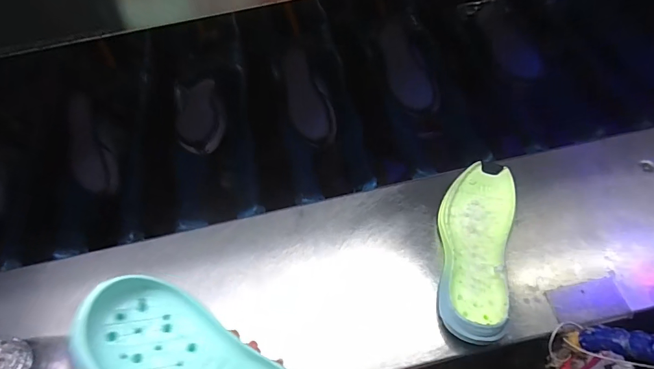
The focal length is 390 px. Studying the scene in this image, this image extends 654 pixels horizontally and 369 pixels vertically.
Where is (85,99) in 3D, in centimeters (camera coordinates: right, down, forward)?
(-42.0, -14.7, 68.0)

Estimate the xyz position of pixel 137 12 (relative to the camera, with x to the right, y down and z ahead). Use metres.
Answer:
(-0.389, -0.354, 0.804)

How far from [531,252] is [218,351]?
1.357 ft

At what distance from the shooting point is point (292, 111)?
0.695 meters

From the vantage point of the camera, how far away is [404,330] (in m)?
0.488

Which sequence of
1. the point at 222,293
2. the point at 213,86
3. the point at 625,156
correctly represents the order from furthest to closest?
1. the point at 213,86
2. the point at 625,156
3. the point at 222,293

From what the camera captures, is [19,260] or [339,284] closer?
[339,284]

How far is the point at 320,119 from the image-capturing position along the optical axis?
67.7cm

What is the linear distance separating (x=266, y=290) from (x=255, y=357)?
8.67 inches

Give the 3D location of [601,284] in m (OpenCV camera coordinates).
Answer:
(0.335, 0.122, 0.477)

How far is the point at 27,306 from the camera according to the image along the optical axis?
0.516m

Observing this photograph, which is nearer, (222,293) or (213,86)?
(222,293)

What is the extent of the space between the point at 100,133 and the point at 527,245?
0.682 metres

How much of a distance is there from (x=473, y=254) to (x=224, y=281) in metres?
0.316

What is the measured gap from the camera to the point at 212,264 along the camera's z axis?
516 mm

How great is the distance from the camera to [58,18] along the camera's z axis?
0.714 metres

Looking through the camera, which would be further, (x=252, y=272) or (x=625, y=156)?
(x=625, y=156)

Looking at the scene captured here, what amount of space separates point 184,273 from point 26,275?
0.765 feet

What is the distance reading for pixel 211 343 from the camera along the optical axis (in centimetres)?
27.1

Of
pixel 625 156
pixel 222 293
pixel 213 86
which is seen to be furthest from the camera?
pixel 213 86

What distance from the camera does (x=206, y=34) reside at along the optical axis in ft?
2.724

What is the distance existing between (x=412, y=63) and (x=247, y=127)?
1.043 feet

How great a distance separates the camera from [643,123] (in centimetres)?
65.3
